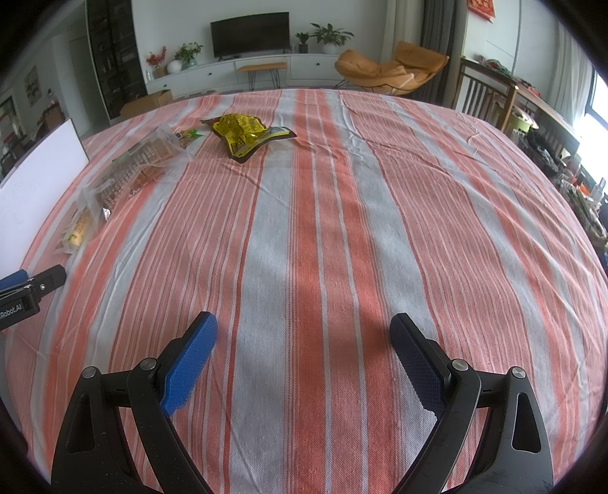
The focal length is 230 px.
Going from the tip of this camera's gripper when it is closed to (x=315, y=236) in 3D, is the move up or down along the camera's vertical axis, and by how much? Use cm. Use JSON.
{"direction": "up", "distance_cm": 4.6}

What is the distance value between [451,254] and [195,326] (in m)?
0.167

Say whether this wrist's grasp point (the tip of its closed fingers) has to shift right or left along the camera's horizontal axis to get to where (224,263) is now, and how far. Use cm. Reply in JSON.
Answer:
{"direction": "left", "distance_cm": 4.8}

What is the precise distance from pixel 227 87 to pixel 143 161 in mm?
2621

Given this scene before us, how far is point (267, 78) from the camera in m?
1.967

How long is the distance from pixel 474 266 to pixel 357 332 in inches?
4.11

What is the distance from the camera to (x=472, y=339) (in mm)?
105

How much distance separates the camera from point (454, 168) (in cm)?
21.7

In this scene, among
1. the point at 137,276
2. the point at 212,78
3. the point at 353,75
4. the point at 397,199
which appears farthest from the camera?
the point at 212,78

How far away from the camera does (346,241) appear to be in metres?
0.152

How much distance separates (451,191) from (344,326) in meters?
0.173

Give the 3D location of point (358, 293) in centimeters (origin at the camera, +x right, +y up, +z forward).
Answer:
(3.3, -2.4, 12.8)

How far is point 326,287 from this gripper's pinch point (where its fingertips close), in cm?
2.2

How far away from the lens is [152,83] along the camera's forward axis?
1880 mm

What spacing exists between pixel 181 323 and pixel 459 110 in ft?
8.236

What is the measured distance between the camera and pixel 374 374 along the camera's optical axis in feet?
0.330

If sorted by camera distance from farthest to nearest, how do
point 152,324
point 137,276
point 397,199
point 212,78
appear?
1. point 212,78
2. point 397,199
3. point 137,276
4. point 152,324

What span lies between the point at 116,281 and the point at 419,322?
0.203m

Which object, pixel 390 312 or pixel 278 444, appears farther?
pixel 390 312

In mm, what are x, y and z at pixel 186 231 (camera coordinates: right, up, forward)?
(-85, 16, 160)

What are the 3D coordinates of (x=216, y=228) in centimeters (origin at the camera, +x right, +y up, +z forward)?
(-6.0, 1.7, 16.1)

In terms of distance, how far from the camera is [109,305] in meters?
0.120

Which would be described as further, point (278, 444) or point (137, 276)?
point (137, 276)

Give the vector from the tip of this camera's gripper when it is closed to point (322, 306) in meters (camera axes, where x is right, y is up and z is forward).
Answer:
(0.011, 0.007, -0.005)

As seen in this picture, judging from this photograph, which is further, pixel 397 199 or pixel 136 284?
pixel 397 199

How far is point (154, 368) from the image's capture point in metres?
0.063

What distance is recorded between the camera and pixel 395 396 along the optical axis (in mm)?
93
